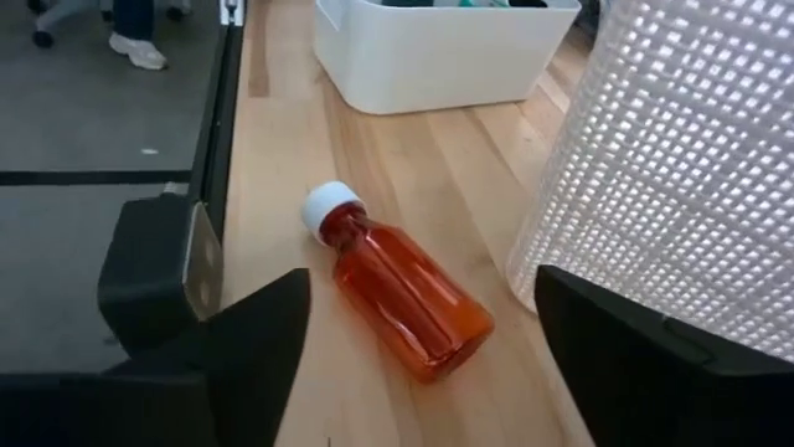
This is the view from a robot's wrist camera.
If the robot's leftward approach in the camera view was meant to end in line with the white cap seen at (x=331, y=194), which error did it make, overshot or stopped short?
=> stopped short
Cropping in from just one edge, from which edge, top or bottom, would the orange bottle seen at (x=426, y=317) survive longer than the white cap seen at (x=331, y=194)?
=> top
